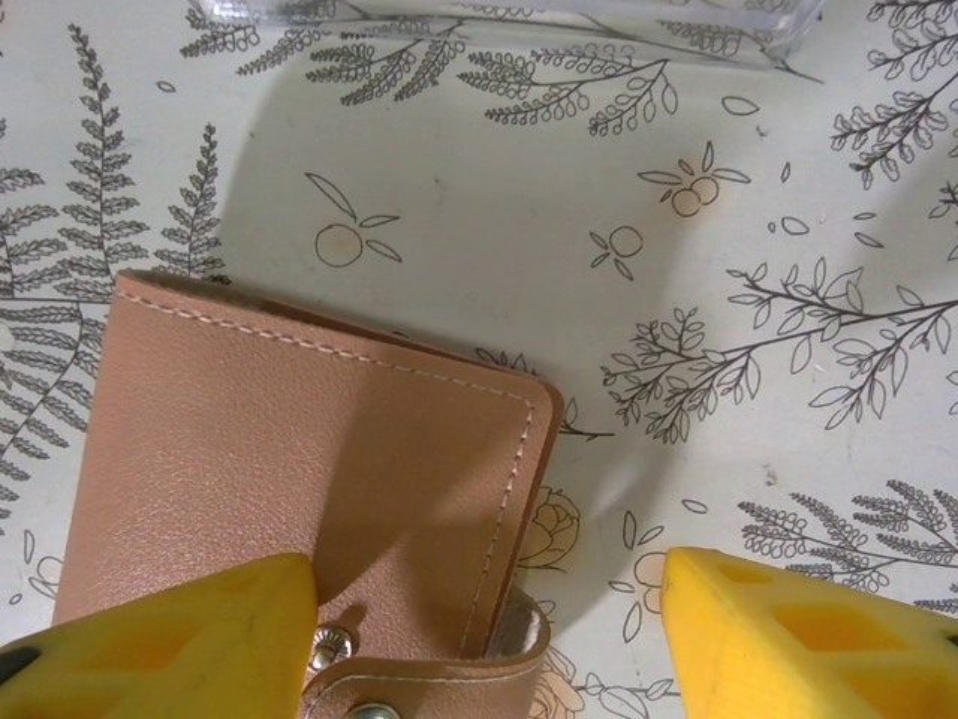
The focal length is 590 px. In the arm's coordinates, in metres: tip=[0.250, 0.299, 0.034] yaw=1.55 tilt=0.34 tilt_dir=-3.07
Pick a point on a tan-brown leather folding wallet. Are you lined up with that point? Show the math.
Tan-brown leather folding wallet: at (261, 426)
Spot straight below the gripper: (491, 570)
Gap right in the picture ≈ -0.037 m
Gap up in the picture ≈ 0.025 m
Picture right, in the arm's axes = (cos(yaw), sin(yaw)) = (cos(1.55), sin(1.55)) = (0.021, 1.000)
Picture up, in the arm's axes = (-sin(yaw), cos(yaw)) = (-1.000, 0.021)
Move = gap right × picture right + gap up × picture up = -0.037 × (0.021, 1.000) + 0.025 × (-1.000, 0.021) = (-0.026, -0.036) m
Goal = tip + move = (0.250, 0.299) + (-0.026, -0.036) = (0.224, 0.263) m
Distance to move = √((-0.026)² + (-0.036)²) = 0.044 m
Lined up (within 0.02 m)? 0.044 ≥ 0.02, so no
